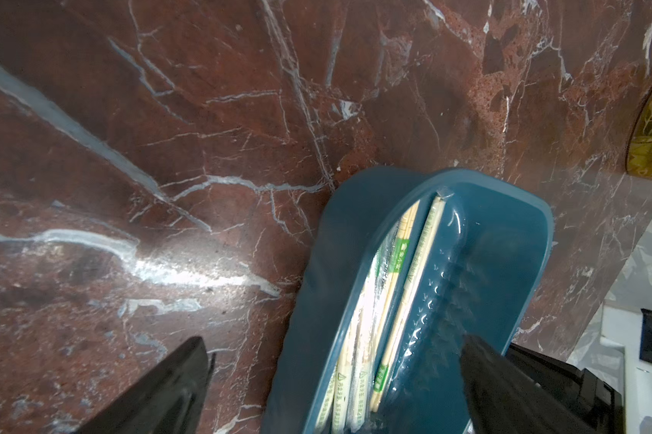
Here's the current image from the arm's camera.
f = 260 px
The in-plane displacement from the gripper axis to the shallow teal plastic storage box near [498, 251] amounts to 134 millimetres right and 38 millimetres down.
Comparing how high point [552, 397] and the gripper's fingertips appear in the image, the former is lower.
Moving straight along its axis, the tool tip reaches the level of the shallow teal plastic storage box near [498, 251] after 106 millimetres.
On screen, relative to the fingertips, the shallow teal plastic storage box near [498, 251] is higher.
